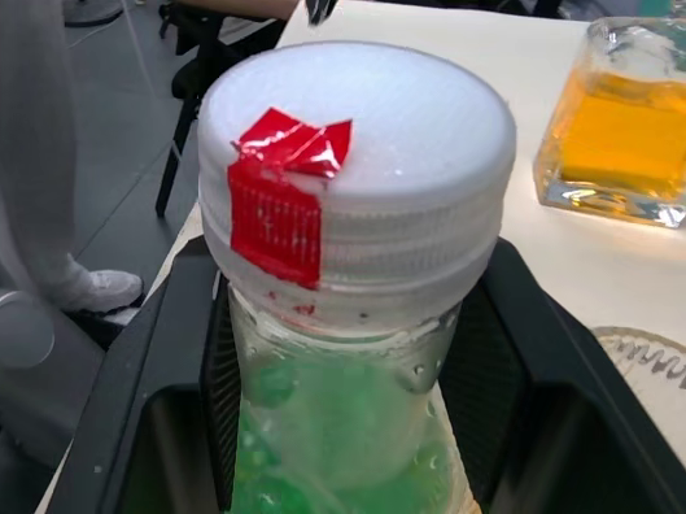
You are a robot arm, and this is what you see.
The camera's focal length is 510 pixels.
The white cap at column 409, row 104, compared to the little yellow liquid at column 616, row 157, appears on the left side in the image.
the white cap at column 409, row 104 is the destination; in depth from the camera, the little yellow liquid at column 616, row 157 goes closer
